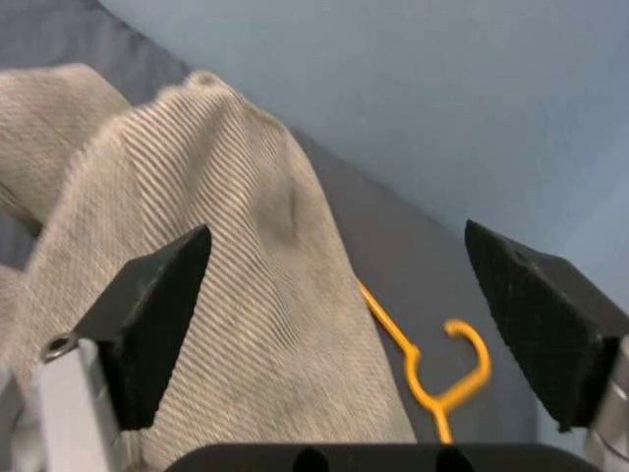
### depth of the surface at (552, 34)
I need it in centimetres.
37.5 centimetres.

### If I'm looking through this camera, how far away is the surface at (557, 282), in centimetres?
8.0 centimetres.

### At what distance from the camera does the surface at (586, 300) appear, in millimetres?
75 millimetres.

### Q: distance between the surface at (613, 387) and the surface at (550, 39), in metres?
0.434 metres.

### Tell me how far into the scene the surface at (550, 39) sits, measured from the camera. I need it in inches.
14.9 inches.

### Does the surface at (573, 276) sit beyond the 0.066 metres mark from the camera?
Yes.

